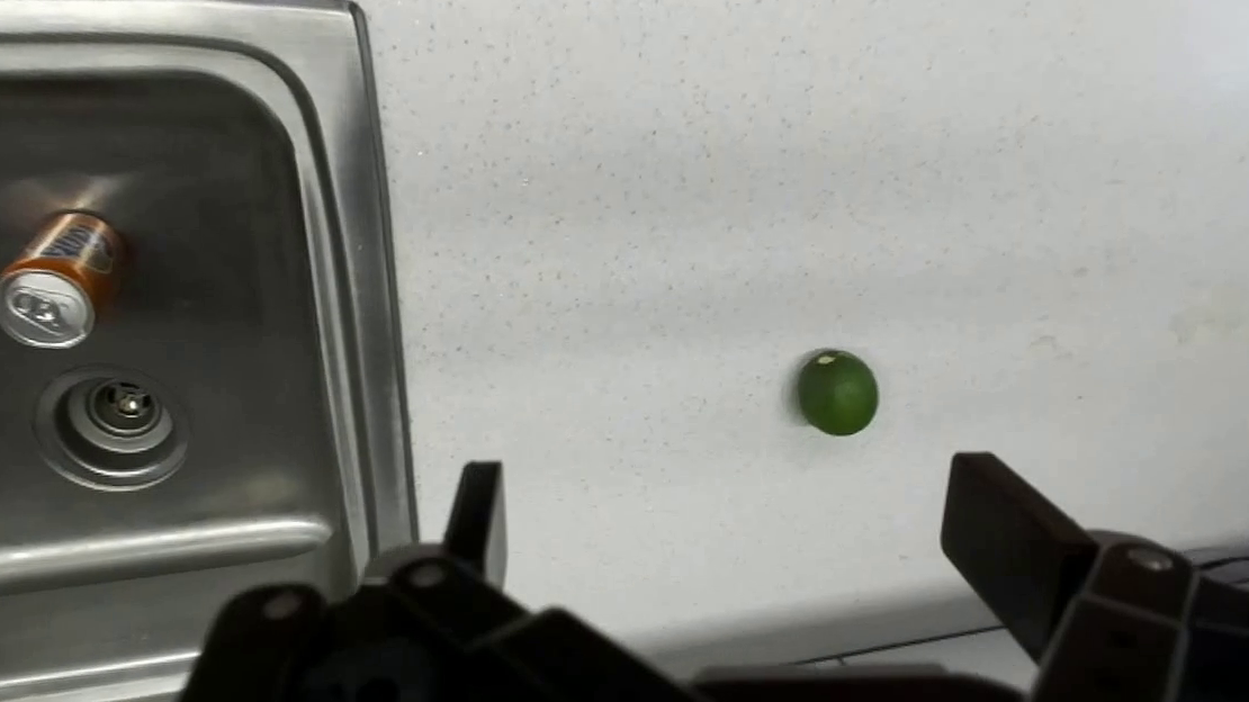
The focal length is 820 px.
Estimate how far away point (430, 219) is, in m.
0.506
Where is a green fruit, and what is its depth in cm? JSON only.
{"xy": [839, 392], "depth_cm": 59.4}
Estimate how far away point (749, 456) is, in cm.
65.5
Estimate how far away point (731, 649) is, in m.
0.754
